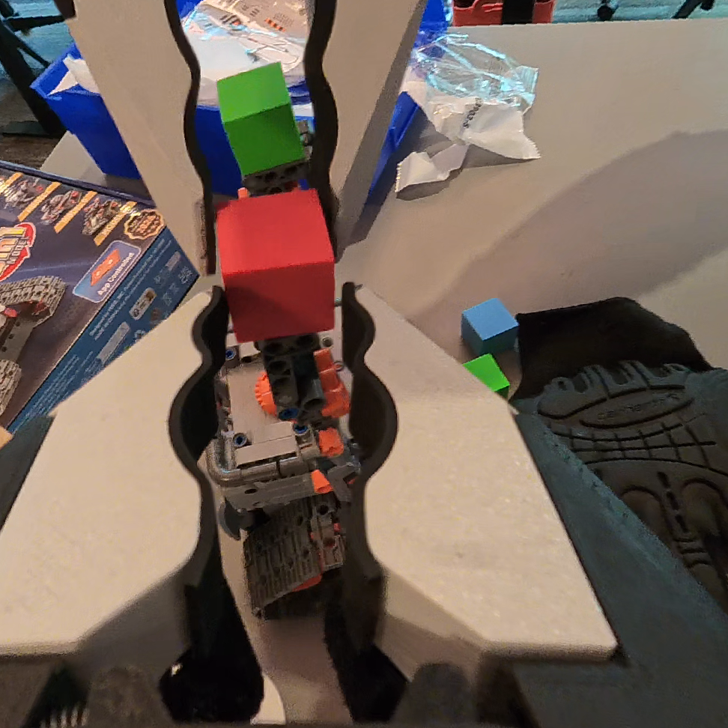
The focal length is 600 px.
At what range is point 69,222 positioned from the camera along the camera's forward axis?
1.432 ft

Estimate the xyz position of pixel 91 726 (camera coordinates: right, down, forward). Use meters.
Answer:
(-0.024, 0.031, 0.050)

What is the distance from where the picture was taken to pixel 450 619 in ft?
0.220

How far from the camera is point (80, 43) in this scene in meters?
0.114

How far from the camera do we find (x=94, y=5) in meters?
0.111

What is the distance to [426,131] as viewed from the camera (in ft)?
1.758

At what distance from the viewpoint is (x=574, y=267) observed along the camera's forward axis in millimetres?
441

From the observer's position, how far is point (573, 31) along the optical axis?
1.922 feet

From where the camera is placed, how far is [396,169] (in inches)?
20.26

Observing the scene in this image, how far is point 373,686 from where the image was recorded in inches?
12.16
